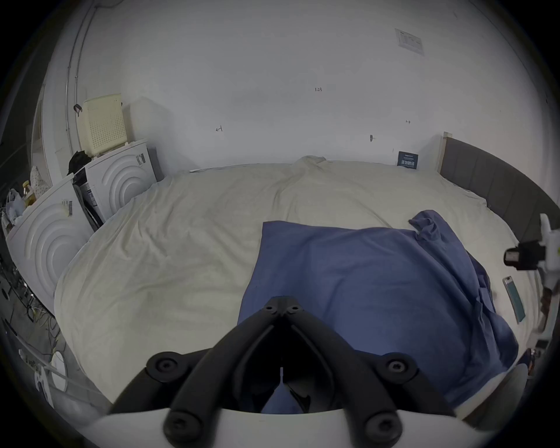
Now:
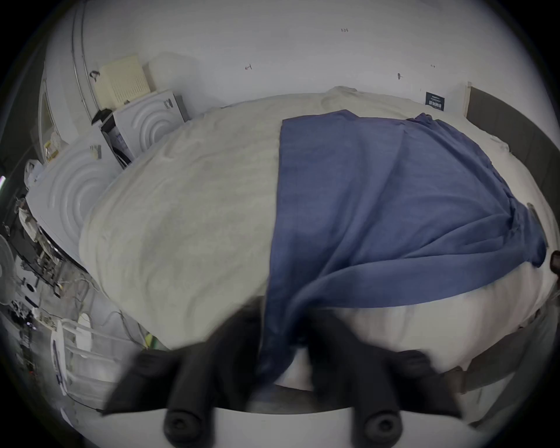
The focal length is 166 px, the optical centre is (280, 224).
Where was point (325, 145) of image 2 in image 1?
[256, 297]
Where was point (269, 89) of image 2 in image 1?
[238, 155]
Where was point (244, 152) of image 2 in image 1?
[182, 290]
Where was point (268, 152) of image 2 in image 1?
[201, 298]
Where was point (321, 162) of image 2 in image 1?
hidden
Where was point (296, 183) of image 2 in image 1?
hidden
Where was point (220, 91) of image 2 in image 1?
[192, 151]
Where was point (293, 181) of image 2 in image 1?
hidden
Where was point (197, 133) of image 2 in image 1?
[154, 220]
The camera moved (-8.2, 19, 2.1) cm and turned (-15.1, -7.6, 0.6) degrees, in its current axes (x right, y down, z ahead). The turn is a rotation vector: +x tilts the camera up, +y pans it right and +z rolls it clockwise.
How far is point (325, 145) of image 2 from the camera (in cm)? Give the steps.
Match in image 1: (256, 297)
Lens distortion: too large to triangulate
Depth by eye: about 26.6 cm
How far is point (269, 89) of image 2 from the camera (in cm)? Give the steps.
Match in image 1: (238, 155)
Lens distortion: too large to triangulate
Depth by eye: about 87.2 cm
